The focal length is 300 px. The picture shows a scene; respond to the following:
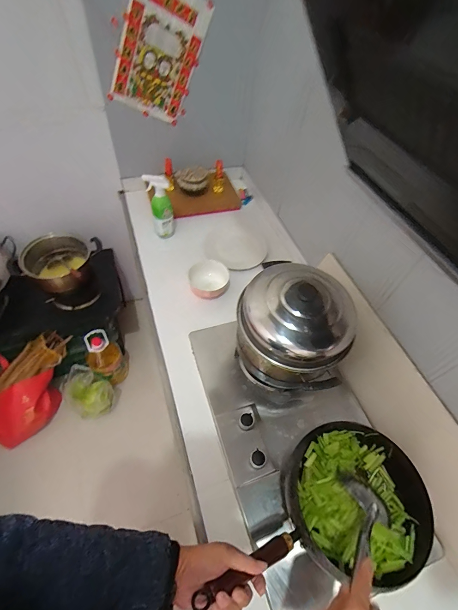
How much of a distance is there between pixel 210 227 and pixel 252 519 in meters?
0.965

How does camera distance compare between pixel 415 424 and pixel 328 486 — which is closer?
pixel 328 486

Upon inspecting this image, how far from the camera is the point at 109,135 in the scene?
1.046 metres

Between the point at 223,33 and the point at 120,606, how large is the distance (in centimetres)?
137.9

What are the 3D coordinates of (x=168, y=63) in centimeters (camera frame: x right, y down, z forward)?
(-19.2, -76.8, 95.8)

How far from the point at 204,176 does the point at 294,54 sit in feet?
1.706

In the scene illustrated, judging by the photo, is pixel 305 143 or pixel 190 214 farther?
pixel 190 214

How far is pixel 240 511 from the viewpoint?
0.667 m

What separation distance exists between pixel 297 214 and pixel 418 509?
88.1cm

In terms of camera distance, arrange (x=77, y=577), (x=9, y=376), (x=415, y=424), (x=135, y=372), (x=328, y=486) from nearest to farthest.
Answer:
(x=77, y=577)
(x=328, y=486)
(x=415, y=424)
(x=9, y=376)
(x=135, y=372)

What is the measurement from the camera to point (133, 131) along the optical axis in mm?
1073

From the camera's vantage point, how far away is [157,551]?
0.418 m

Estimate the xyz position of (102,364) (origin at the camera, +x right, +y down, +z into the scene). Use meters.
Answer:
(-0.583, 0.273, 1.384)

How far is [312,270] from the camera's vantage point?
700 millimetres

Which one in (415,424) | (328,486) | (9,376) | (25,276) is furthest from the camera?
(9,376)

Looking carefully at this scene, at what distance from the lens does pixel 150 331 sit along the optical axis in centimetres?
170.2

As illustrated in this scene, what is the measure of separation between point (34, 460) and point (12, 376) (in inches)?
16.49

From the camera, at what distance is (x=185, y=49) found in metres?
0.946

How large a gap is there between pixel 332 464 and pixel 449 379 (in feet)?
1.009

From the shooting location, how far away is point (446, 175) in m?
0.568

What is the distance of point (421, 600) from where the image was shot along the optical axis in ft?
2.167

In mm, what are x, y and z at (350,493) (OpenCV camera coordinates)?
(237, 370, 589)
